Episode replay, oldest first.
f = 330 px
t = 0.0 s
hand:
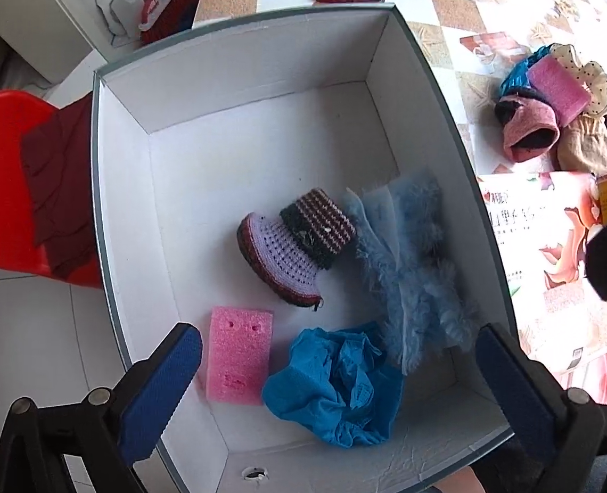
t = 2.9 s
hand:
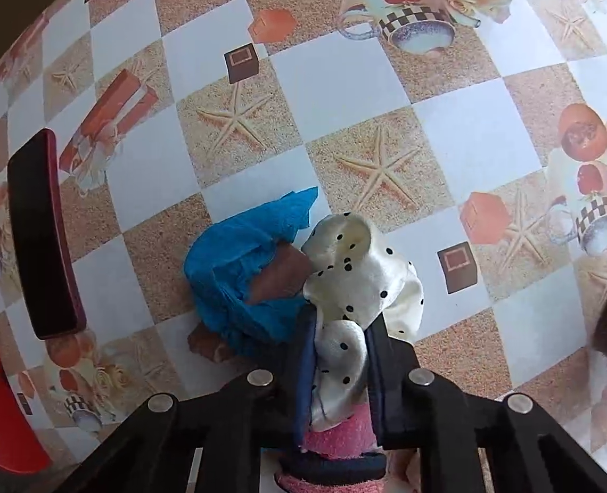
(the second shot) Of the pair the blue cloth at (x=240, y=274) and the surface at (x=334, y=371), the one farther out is the blue cloth at (x=240, y=274).
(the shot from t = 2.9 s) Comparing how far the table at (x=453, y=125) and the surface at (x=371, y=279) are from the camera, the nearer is the surface at (x=371, y=279).
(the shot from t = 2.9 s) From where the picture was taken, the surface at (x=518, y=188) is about 16.0 centimeters away.
